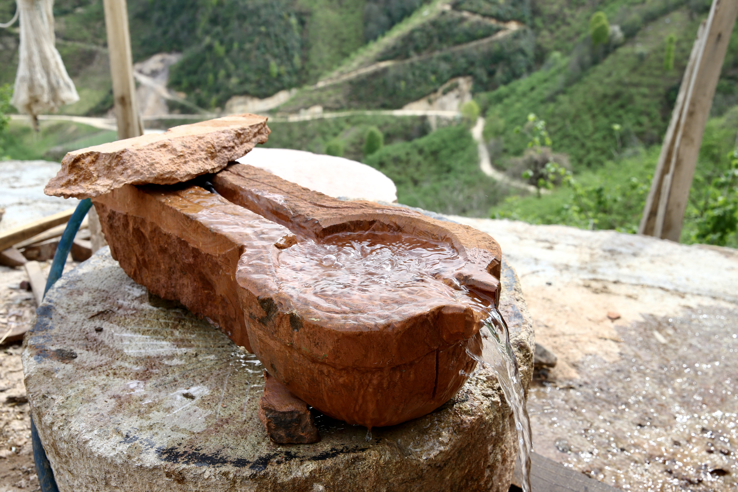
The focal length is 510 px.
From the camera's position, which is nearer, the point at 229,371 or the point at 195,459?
the point at 195,459

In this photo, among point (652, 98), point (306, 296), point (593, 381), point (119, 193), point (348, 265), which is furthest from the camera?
point (652, 98)

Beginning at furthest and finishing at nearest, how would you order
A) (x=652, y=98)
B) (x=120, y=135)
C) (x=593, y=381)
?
(x=652, y=98)
(x=120, y=135)
(x=593, y=381)

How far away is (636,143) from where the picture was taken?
14602 mm

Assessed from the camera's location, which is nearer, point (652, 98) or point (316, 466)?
point (316, 466)

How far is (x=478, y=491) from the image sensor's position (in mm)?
1476

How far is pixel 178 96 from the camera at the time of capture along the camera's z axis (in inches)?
901

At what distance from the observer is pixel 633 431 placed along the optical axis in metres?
2.35

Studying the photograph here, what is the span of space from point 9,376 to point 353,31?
26158 millimetres

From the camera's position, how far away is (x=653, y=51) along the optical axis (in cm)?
1683

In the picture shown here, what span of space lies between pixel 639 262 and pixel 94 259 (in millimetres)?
3590

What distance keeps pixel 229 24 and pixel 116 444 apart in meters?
24.4

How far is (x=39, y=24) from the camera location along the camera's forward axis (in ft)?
12.5

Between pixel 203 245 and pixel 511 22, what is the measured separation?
84.2 feet

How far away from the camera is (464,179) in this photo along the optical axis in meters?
17.5

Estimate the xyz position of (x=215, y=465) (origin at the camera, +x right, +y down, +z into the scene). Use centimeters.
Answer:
(-36, 52, 121)

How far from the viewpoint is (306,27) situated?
24.8 meters

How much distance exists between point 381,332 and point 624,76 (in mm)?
18281

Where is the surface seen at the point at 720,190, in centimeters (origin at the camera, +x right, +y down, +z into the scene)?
(410, -65, 600)

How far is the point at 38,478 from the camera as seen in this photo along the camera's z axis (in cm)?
188

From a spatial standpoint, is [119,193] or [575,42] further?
[575,42]

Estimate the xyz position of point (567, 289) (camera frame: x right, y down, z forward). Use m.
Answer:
(1.35, 0.29, 3.48)

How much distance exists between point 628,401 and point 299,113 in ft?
69.7
